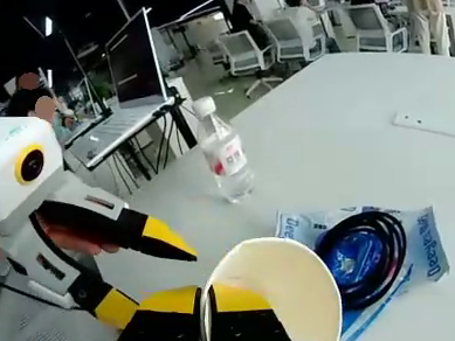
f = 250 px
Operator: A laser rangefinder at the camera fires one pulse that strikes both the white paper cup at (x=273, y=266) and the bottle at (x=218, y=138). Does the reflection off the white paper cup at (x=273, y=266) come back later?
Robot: no
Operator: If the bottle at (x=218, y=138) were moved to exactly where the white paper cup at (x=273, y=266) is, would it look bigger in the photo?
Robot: yes
